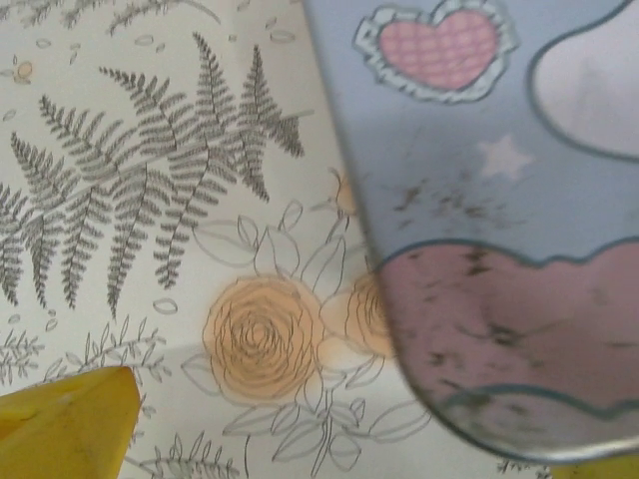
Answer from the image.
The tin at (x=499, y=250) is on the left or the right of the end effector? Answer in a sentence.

The tin at (x=499, y=250) is positioned to the gripper's right.

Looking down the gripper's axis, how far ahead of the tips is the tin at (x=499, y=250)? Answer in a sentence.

The axial distance from the jaws to the tin at (x=499, y=250) is 2.6 centimetres.

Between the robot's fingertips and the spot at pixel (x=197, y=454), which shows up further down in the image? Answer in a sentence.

In the image, the spot at pixel (x=197, y=454) appears further down.

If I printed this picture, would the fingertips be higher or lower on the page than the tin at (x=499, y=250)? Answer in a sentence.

The fingertips are lower in the picture.

